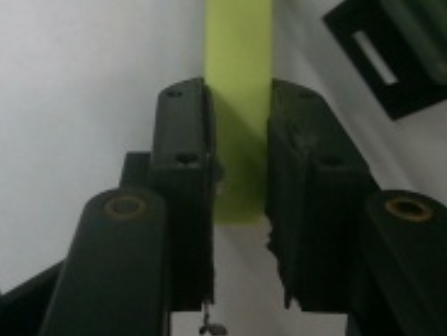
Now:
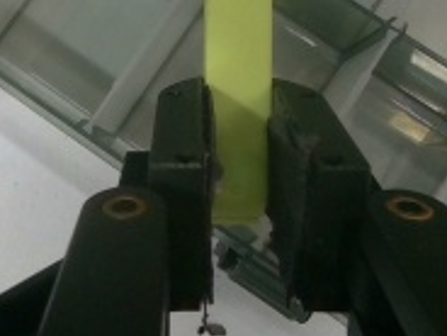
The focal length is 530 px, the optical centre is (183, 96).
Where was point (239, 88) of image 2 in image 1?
moved
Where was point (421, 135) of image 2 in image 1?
out of view
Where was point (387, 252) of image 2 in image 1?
on the gripper
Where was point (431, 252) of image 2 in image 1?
on the gripper
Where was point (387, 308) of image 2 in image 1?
on the gripper
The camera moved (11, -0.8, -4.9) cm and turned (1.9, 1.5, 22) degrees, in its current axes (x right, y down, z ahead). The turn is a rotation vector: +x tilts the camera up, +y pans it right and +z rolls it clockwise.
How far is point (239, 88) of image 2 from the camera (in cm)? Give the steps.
Match in image 1: it moved, so can't triangulate
Depth: about 8.5 cm
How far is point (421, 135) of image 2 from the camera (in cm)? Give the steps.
Match in image 1: out of view, so can't triangulate
Depth: about 16.5 cm
